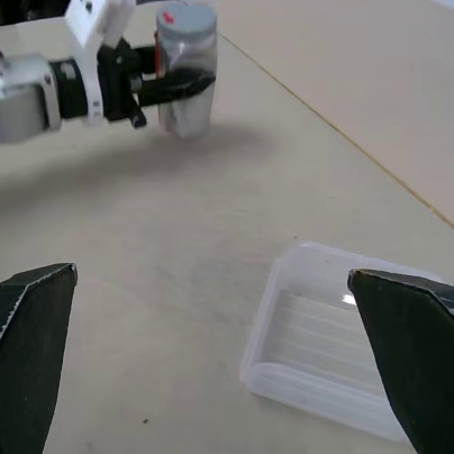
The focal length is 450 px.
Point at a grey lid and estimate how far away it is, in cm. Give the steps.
Pixel: (180, 20)
Endpoints: (156, 22), (216, 22)
Size in pixels = 216 - 156 = 60 px
Actual size: about 4.7 cm
Depth = focal length * actual size / size in pixels = 450 * 4.7 / 60 = 35.2 cm
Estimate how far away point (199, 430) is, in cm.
23.8
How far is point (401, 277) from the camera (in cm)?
8.8
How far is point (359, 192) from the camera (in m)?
0.38
